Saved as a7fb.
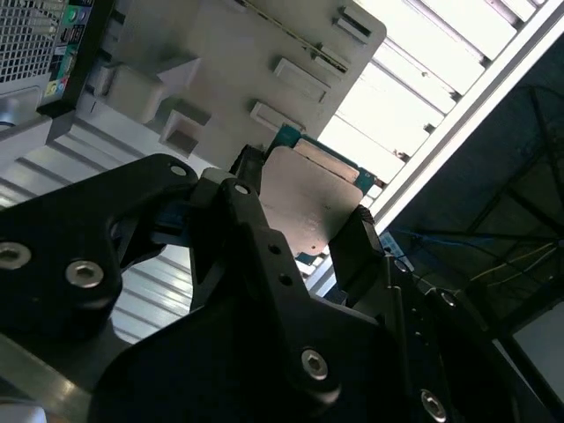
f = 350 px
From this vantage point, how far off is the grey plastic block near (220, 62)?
Somewhere near 338 mm.
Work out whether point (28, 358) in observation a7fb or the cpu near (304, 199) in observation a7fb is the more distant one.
That's the cpu near (304, 199) in observation a7fb.
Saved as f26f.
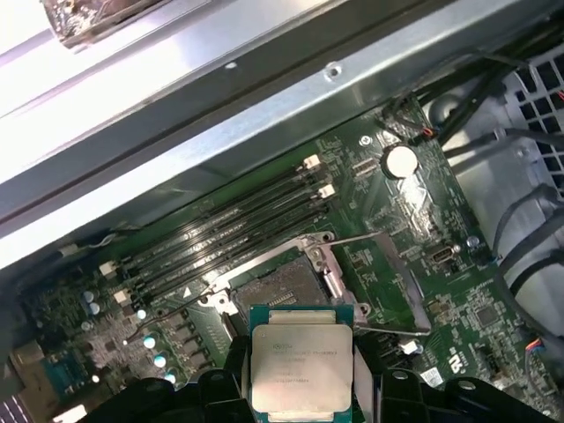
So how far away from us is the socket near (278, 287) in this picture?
Somewhere near 237 mm.
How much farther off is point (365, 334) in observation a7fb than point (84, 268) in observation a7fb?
Around 22 mm, I think.
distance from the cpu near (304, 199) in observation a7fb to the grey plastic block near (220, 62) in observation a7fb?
Around 246 mm.
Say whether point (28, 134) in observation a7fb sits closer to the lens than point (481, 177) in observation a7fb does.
yes
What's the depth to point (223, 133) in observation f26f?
Its depth is about 87 mm.
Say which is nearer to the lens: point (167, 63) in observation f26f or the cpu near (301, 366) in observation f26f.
Closer: the cpu near (301, 366) in observation f26f
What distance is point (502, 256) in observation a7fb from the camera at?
1393 mm.
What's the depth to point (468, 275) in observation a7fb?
Maybe 1436 mm.
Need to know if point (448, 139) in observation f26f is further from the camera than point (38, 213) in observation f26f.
yes
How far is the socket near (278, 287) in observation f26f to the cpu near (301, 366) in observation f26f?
92 mm or so.
